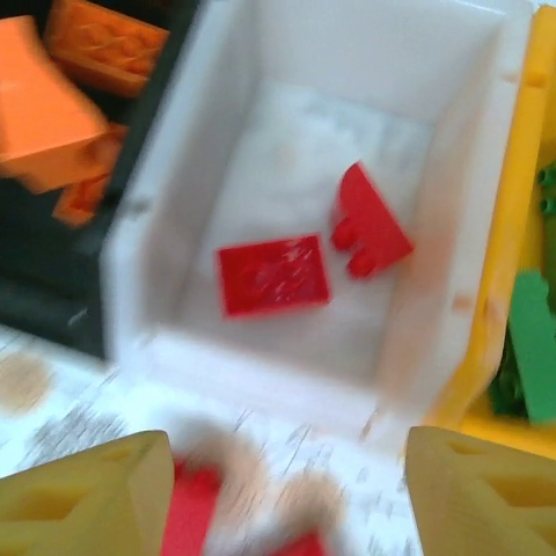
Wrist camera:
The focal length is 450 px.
From the fingertips, the distance to the white bin at <257, 368> comes to 3.2 in.
